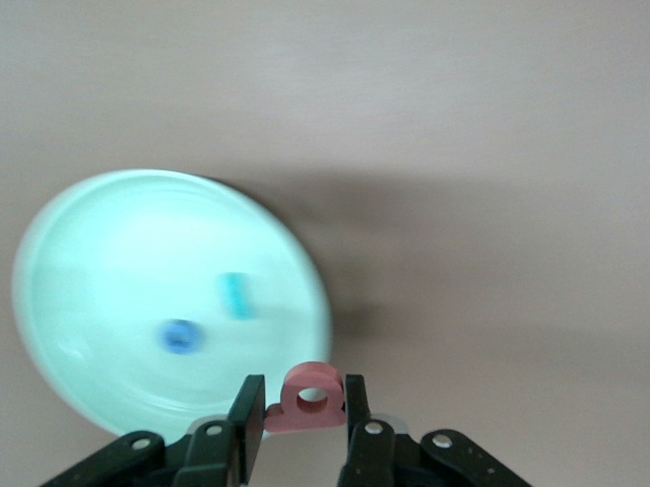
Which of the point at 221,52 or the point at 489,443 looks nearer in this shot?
the point at 221,52

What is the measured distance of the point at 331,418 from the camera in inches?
6.06

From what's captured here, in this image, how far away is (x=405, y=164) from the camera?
240mm

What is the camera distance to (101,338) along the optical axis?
283 mm

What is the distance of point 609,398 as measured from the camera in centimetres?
27.4

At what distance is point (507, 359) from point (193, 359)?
0.730 feet

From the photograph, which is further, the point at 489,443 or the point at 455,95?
the point at 489,443

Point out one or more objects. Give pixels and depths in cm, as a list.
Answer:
- green plate (103, 264): 26.7 cm

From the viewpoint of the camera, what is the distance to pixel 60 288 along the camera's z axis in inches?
10.50

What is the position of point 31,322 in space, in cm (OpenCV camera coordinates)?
(-19.8, 5.0, 26.1)

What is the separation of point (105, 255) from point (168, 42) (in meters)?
0.143

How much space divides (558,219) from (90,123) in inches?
11.77

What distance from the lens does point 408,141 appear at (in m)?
0.236

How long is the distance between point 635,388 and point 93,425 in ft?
1.334

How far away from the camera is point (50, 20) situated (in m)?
0.231

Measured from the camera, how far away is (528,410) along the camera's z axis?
282mm

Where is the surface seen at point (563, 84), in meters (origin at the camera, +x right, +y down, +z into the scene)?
(0.133, -0.093, 0.222)

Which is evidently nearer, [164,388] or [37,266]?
[37,266]
